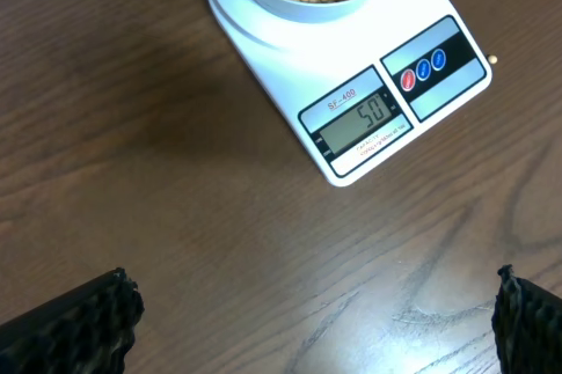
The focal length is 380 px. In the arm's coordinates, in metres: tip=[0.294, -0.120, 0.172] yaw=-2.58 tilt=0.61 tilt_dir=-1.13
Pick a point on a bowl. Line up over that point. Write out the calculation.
Bowl: at (298, 11)
Going straight down, the gripper lands at: (297, 250)
Error right in the picture: about -0.004 m
Error up in the picture: about 0.141 m
Picture right, in the arm's axes = (cos(yaw), sin(yaw)) = (cos(-2.58), sin(-2.58)) = (-0.846, -0.533)
Picture up, in the arm's axes = (-sin(yaw), cos(yaw)) = (0.533, -0.846)
Move = error right * picture right + error up * picture up = -0.004 * (-0.846, -0.533) + 0.141 * (0.533, -0.846) = (0.079, -0.117) m
Goal = tip + move = (0.294, -0.120) + (0.079, -0.117) = (0.373, -0.237) m
Length of the move = sqrt(0.079^2 + (-0.117)^2) = 0.141 m
Lined up already (within 0.02 m)? 0.141 >= 0.02, so no
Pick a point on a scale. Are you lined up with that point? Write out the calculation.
Scale: at (367, 74)
Going straight down, the gripper lands at: (297, 250)
Error right in the picture: about 0.048 m
Error up in the picture: about 0.125 m
Picture right, in the arm's axes = (cos(yaw), sin(yaw)) = (cos(-2.58), sin(-2.58)) = (-0.846, -0.533)
Picture up, in the arm's axes = (-sin(yaw), cos(yaw)) = (0.533, -0.846)
Move = error right * picture right + error up * picture up = 0.048 * (-0.846, -0.533) + 0.125 * (0.533, -0.846) = (0.026, -0.131) m
Goal = tip + move = (0.294, -0.120) + (0.026, -0.131) = (0.320, -0.251) m
Length of the move = sqrt(0.026^2 + (-0.131)^2) = 0.134 m
Lined up (within 0.02 m)? 0.134 >= 0.02, so no
